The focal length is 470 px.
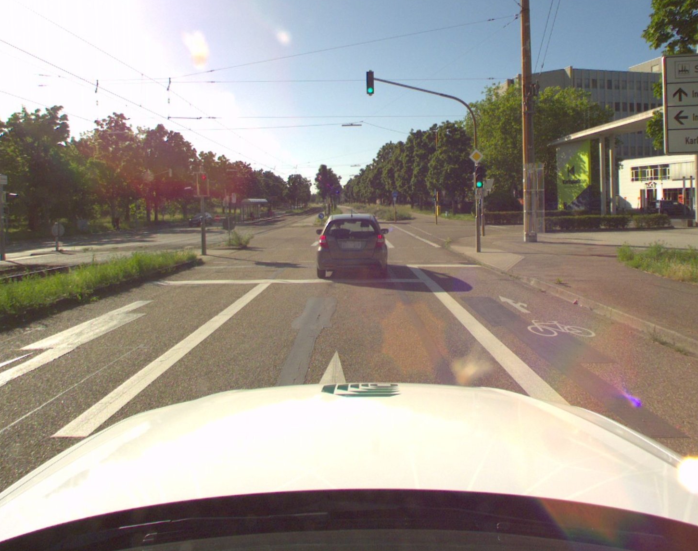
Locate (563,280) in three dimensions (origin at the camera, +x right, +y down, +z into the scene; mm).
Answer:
(4374, 59, 9539)

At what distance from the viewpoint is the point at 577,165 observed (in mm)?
46411

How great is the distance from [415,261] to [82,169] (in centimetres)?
4279

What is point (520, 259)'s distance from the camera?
561 inches

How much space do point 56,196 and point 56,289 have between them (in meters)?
50.9

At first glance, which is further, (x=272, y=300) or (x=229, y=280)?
(x=229, y=280)

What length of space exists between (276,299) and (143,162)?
6422 cm

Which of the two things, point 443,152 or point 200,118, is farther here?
point 443,152

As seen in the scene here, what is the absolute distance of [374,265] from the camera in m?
10.5

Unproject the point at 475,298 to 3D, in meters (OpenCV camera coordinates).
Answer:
(2.24, 0.38, 8.30)

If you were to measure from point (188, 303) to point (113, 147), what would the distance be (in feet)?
172

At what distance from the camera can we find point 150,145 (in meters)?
66.2

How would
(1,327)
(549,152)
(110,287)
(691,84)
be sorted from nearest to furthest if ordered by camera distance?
(1,327)
(691,84)
(110,287)
(549,152)

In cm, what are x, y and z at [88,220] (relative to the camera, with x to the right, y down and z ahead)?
(-3145, -672, 5646)

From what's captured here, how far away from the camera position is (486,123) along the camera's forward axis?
53.5m

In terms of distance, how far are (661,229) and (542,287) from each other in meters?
25.6

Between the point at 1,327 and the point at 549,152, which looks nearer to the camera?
the point at 1,327

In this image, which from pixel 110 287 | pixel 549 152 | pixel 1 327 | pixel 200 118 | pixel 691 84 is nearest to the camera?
pixel 1 327

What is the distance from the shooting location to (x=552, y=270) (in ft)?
37.5

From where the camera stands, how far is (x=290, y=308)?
7763 mm

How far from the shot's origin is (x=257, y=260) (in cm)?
1541

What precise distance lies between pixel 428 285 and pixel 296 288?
275cm

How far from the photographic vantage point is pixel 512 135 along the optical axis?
51.0 m
